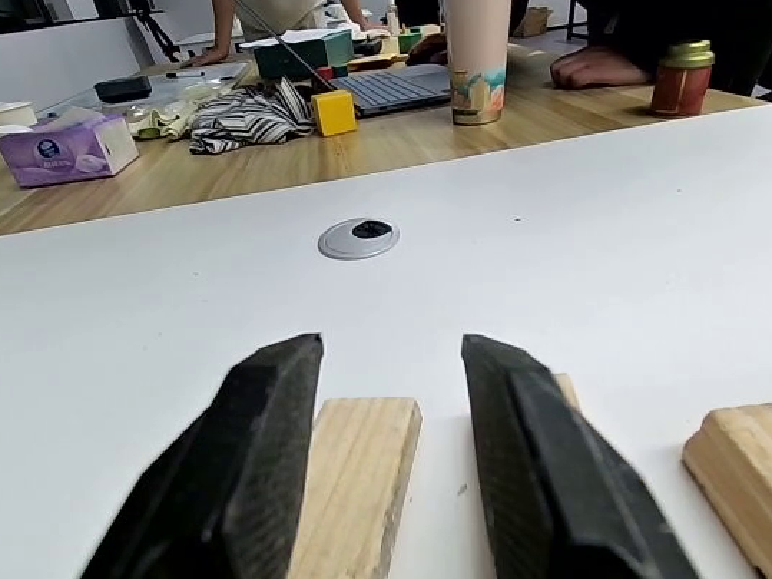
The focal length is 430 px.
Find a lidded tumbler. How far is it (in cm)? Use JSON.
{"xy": [479, 27], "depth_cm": 46.8}
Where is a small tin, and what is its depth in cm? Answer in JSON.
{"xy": [682, 78], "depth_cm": 43.4}
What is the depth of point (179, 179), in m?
0.47
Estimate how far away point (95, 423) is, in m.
0.19
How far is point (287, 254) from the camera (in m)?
0.29
